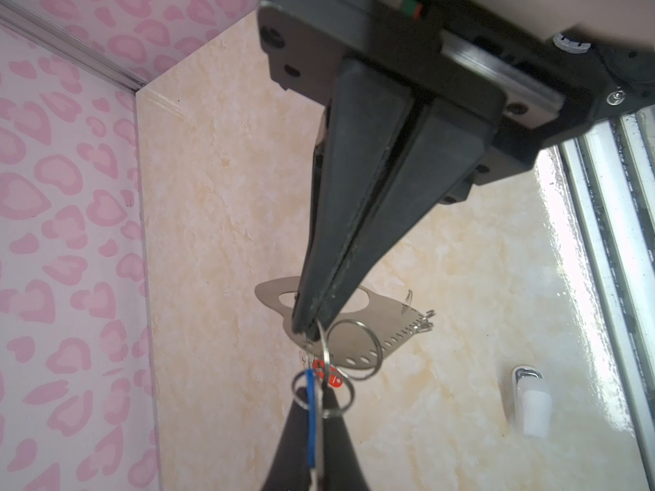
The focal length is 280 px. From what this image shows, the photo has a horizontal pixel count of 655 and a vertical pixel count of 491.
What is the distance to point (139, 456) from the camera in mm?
525

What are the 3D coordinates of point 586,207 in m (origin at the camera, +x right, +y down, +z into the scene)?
(0.271, -0.038, 0.304)

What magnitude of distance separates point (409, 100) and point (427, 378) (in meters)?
0.353

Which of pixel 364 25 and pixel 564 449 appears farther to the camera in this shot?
pixel 564 449

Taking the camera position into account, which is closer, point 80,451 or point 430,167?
point 430,167

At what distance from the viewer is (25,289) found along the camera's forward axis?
0.416 metres

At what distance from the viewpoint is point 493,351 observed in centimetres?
32.7

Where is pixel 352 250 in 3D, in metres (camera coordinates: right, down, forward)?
(0.008, 0.001, 0.088)

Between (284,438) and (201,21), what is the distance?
0.725 metres

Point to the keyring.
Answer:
[359, 344]

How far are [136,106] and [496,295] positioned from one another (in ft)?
2.704

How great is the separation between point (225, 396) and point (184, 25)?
688 mm

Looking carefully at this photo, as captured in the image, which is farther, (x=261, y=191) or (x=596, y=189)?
(x=261, y=191)

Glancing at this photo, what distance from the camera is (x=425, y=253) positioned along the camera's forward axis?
1.183 feet

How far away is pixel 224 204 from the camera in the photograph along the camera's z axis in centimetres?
49.5

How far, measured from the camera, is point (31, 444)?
1.292 ft

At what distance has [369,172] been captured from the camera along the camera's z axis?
79mm

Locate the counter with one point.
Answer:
[228, 191]

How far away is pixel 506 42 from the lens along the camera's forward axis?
7.6cm
